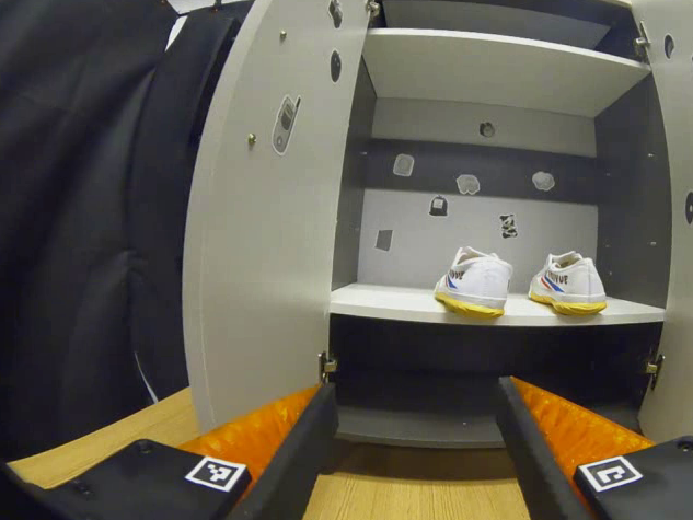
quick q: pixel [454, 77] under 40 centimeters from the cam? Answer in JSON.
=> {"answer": false}
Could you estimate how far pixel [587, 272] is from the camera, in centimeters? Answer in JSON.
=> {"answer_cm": 33.8}
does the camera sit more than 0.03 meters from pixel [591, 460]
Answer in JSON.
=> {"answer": true}
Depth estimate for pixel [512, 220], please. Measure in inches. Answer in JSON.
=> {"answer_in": 25.4}
